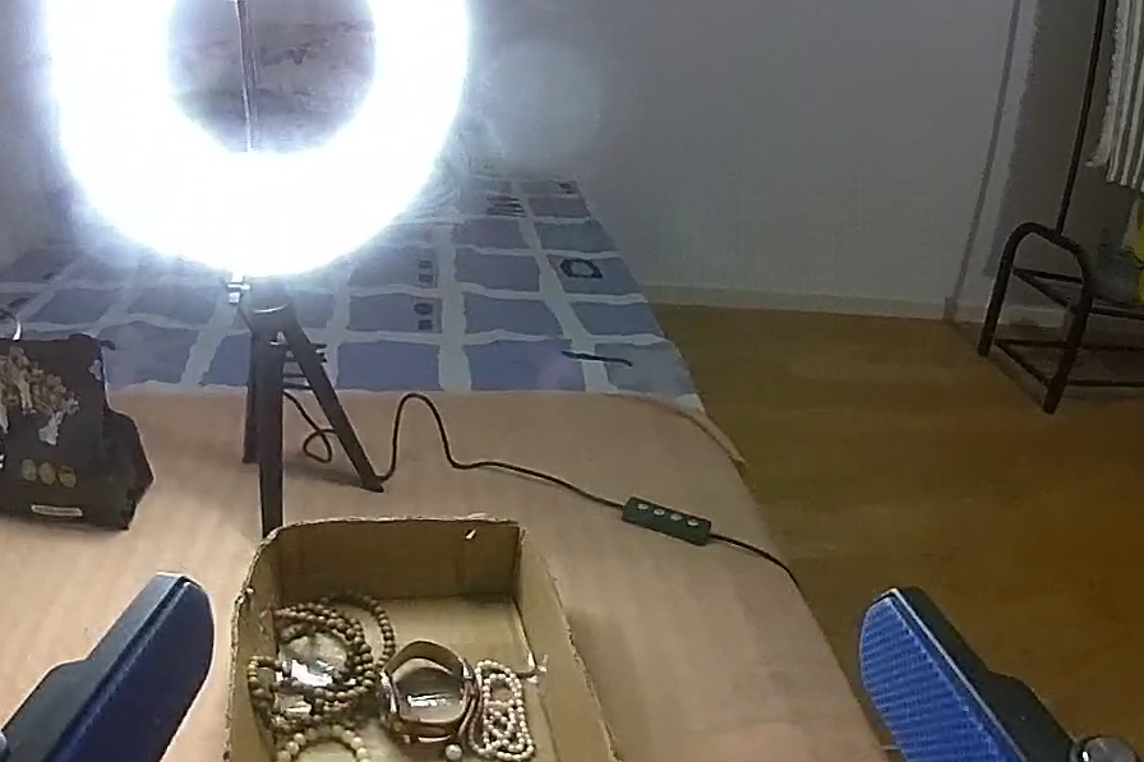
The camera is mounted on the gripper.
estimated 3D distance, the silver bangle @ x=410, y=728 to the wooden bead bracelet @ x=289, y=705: 3 inches
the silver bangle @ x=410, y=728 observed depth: 15 inches
